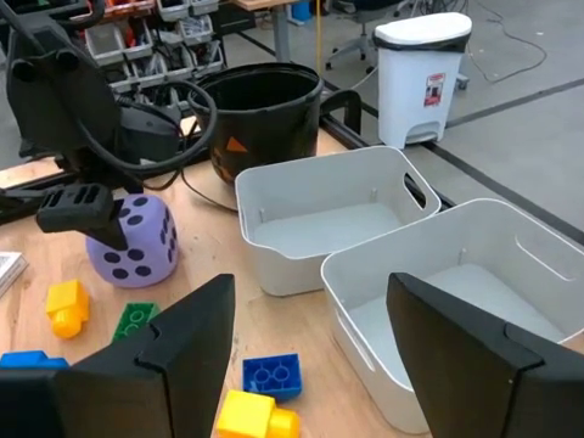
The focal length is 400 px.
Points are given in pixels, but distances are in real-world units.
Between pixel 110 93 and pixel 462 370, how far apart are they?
266 mm

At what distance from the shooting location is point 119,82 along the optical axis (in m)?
1.99

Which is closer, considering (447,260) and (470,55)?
(447,260)

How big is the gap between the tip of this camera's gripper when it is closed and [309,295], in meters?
0.31

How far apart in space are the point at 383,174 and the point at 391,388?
0.919 ft

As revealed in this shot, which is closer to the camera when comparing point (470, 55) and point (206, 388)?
point (206, 388)

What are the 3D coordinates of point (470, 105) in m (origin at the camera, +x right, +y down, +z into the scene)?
(1.138, -0.728, 2.575)

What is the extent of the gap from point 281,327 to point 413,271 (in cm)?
14.1

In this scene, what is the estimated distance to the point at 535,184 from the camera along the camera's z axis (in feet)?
6.24

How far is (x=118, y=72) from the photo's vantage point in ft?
6.49

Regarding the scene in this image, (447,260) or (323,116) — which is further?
(323,116)

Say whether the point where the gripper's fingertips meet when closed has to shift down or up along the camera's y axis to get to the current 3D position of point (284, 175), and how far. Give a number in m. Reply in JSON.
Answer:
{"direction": "up", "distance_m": 0.070}

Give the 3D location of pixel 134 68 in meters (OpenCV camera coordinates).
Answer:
(-0.810, -0.772, 1.979)

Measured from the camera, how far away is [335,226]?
0.49 m

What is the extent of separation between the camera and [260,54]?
3439 millimetres

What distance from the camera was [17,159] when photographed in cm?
241.4

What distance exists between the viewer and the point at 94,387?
39mm

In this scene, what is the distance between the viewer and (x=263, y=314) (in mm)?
397

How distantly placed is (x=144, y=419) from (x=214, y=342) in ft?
0.11

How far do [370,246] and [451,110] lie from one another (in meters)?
2.50

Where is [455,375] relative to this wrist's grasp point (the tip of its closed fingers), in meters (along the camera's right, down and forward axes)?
(0.025, 0.010, -0.036)

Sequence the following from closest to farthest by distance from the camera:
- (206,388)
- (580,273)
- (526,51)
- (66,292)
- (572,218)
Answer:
(206,388) < (580,273) < (66,292) < (572,218) < (526,51)

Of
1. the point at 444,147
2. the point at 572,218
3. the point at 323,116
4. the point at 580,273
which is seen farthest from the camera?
the point at 444,147

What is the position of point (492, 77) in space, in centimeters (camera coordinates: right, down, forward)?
(143.6, -101.9, 289.6)

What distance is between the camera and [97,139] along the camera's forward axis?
0.867 ft

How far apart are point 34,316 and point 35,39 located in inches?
12.28

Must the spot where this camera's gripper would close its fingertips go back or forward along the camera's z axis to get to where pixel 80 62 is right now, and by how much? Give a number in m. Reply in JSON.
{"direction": "forward", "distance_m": 0.125}
